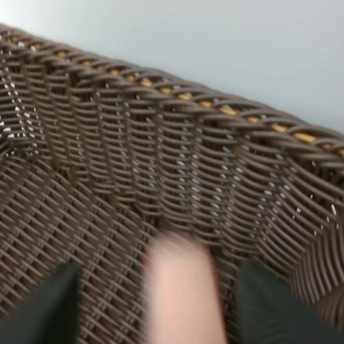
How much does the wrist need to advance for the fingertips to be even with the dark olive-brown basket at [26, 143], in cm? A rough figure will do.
20 centimetres
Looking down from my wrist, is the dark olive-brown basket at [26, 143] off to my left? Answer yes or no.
yes
